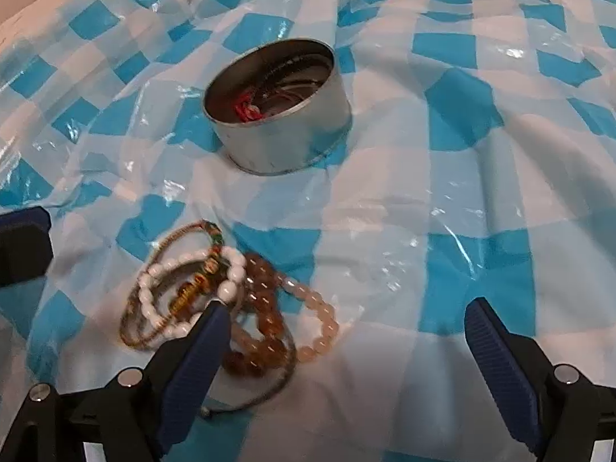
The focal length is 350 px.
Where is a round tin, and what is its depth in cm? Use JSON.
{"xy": [290, 139], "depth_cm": 21.2}
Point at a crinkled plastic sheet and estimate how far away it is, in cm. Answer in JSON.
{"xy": [572, 158], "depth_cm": 13.5}
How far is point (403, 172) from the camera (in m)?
0.194
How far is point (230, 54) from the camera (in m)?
0.291
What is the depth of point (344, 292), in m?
0.162
